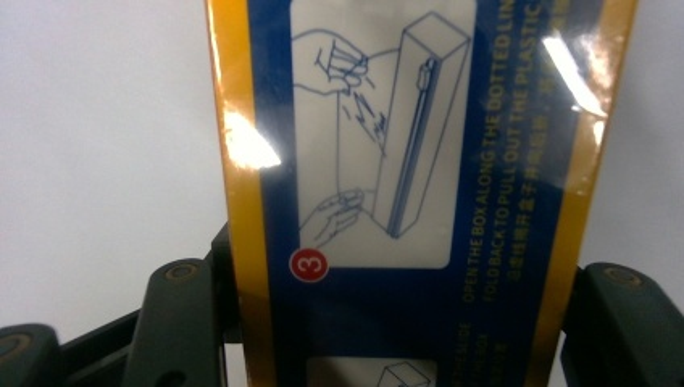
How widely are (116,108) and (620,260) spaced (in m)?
0.167

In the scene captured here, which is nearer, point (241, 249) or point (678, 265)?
point (241, 249)

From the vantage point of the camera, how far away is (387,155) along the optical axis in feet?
0.199

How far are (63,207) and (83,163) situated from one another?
19 millimetres

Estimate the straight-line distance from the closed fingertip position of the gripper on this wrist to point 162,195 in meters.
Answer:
0.068

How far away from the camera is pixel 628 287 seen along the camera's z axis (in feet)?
0.215

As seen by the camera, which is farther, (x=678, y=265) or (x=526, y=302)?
(x=678, y=265)

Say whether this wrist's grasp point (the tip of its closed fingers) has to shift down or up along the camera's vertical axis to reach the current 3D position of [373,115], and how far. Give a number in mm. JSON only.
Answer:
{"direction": "up", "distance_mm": 20}

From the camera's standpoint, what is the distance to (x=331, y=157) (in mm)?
61

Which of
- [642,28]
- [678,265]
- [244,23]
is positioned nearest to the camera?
[244,23]

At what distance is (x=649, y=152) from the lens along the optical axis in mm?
102

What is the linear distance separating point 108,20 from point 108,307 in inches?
3.94

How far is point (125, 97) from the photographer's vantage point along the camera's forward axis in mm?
105

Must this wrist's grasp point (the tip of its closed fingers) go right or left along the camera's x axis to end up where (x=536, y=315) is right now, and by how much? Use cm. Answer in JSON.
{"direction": "right", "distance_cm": 2.9}

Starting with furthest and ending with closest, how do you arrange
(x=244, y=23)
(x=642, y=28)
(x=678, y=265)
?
(x=678, y=265), (x=642, y=28), (x=244, y=23)

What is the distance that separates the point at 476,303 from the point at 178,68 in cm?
9.9

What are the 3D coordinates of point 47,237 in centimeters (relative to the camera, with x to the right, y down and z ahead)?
(-10.4, 1.6, 12.3)

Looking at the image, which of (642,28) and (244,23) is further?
(642,28)

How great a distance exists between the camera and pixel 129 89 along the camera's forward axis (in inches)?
4.09

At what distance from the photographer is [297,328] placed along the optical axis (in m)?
0.072

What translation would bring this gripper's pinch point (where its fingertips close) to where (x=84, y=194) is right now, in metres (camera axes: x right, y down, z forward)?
(-0.094, -0.006, 0.004)

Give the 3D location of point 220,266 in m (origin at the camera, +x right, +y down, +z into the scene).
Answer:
(-0.026, 0.016, 0.076)

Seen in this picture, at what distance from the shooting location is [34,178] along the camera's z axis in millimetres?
115

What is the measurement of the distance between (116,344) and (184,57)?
0.076 metres

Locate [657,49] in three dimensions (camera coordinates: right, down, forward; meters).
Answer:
(0.084, -0.038, 0.092)

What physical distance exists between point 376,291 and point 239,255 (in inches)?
1.09

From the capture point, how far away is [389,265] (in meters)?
0.067
